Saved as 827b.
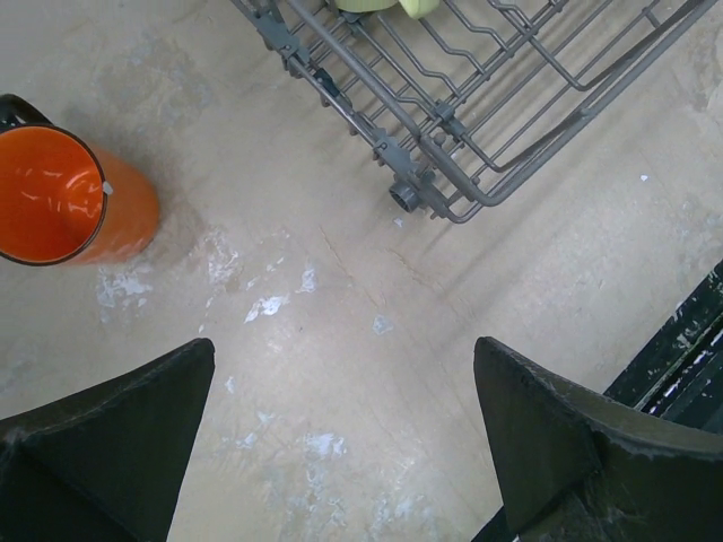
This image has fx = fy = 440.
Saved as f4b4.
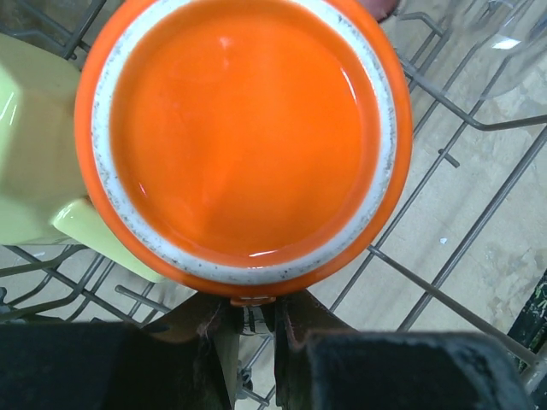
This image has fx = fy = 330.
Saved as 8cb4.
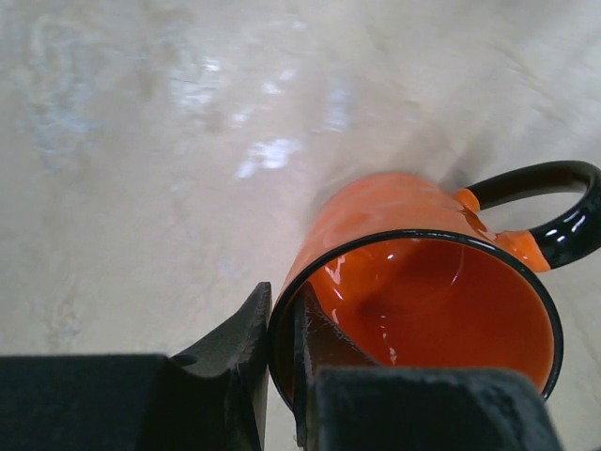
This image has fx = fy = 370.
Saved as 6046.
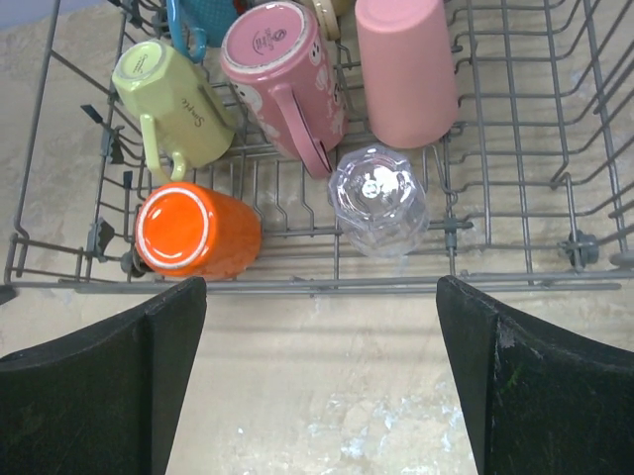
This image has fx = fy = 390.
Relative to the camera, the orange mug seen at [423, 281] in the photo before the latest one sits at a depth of 17.6 centimeters.
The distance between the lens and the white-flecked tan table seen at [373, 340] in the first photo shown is 36.3 centimeters.
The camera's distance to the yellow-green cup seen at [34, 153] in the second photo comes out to 10.7 centimeters.
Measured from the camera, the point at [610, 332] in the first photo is 36.9 centimeters away.
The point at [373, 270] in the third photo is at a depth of 18.0 centimeters.
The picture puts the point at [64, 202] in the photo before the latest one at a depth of 21.7 centimeters.
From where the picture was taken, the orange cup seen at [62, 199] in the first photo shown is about 34.1 centimeters away.
